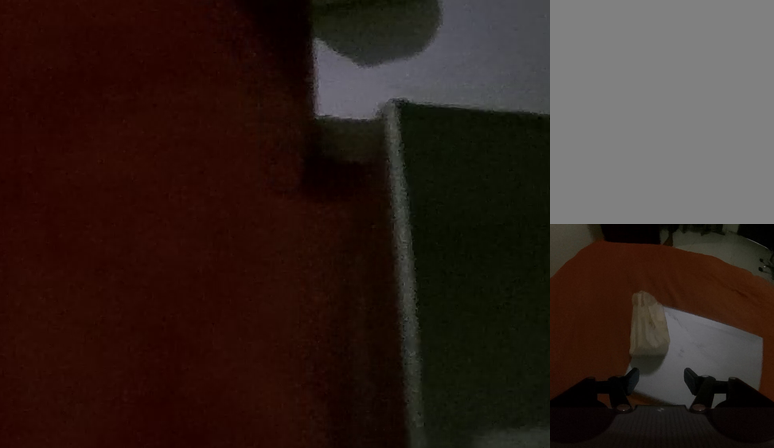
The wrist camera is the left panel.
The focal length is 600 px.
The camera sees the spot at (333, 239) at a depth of 11.9in.
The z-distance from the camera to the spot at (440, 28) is 12.8in.
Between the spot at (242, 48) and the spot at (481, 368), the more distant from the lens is the spot at (242, 48).
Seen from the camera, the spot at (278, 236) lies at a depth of 12.1in.
